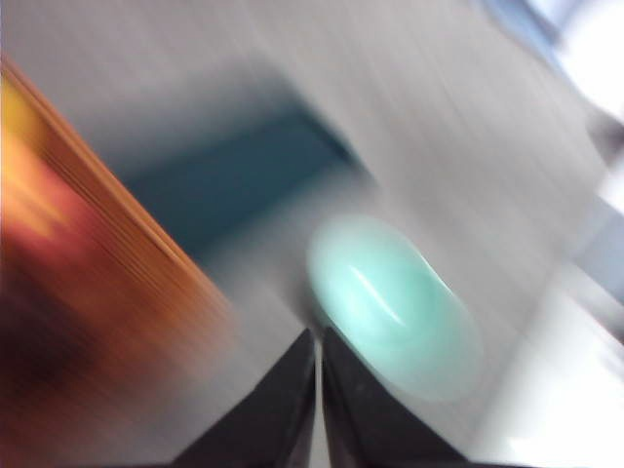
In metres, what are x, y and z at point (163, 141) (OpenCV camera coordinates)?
(-0.180, -0.107, 0.512)

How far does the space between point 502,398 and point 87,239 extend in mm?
390

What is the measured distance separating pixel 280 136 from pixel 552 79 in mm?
648

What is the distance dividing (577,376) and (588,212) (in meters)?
0.295

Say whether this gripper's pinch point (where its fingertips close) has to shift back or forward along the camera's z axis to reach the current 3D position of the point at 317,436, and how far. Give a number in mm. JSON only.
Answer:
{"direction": "forward", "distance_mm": 235}

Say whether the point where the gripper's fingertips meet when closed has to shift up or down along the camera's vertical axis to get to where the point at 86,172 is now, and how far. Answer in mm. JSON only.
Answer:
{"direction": "up", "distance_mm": 84}

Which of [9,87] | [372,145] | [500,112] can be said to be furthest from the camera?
[500,112]

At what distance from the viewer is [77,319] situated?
33.7cm

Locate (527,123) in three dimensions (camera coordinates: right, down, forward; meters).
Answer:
(0.360, -0.192, 0.768)

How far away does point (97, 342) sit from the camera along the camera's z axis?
34.8 centimetres

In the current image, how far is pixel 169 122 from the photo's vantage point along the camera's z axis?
533 millimetres

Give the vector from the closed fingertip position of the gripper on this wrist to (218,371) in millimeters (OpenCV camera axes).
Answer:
(-84, 85, 245)

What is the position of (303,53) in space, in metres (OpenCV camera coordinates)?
(-0.025, -0.287, 0.702)

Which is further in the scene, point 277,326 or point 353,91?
point 353,91

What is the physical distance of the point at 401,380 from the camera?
0.408 metres

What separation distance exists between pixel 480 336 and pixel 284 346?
0.685 ft

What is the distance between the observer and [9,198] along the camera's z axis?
34.4 centimetres

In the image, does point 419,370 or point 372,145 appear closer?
point 419,370

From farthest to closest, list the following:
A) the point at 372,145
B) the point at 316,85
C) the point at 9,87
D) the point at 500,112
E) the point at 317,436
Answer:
the point at 500,112, the point at 316,85, the point at 372,145, the point at 9,87, the point at 317,436

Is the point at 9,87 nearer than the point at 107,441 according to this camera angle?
No

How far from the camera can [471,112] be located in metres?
0.740

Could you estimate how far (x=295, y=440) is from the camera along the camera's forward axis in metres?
0.087

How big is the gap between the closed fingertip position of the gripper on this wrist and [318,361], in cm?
28.0

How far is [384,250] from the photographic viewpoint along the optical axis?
503mm

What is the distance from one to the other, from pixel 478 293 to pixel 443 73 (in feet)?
1.510

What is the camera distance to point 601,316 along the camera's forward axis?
0.523 m

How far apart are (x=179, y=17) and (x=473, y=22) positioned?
0.623m
